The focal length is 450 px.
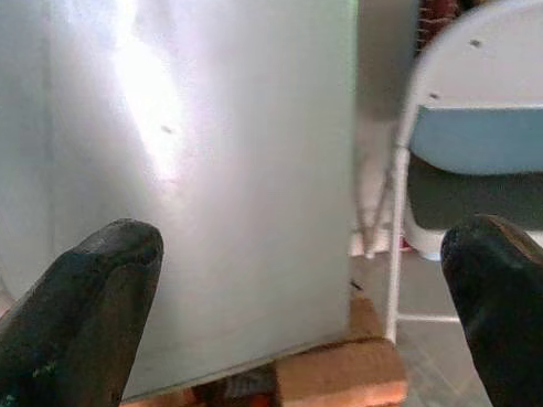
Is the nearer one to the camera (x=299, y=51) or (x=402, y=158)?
(x=299, y=51)

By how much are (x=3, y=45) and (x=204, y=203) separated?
246mm

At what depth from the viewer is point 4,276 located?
492 mm

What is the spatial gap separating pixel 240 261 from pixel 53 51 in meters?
0.322

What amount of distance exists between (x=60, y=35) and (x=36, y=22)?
19mm

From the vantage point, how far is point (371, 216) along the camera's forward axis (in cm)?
115.3

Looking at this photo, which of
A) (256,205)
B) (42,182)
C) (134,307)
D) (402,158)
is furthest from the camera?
(402,158)

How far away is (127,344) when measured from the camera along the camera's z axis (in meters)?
0.082

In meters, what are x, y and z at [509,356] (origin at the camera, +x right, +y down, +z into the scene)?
(0.041, 0.026, 0.076)

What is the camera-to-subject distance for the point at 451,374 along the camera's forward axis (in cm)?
90.3

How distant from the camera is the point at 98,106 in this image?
0.429 metres

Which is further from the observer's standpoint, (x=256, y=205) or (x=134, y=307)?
(x=256, y=205)

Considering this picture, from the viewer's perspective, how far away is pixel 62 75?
405mm

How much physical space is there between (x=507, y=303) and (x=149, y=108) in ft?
1.368

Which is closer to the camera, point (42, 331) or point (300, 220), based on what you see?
point (42, 331)

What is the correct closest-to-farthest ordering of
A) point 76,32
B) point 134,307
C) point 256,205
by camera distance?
point 134,307 → point 76,32 → point 256,205

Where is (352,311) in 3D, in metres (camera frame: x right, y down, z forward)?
(0.147, 0.197, 0.813)

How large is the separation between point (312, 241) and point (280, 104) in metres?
0.204

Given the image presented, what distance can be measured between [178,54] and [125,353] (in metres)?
0.388

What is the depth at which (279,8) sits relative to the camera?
0.433 meters

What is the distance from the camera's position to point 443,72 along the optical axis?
55.9cm

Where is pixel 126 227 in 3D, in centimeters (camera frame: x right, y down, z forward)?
(-3.1, 0.5, 9.4)

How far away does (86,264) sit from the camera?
0.234 feet
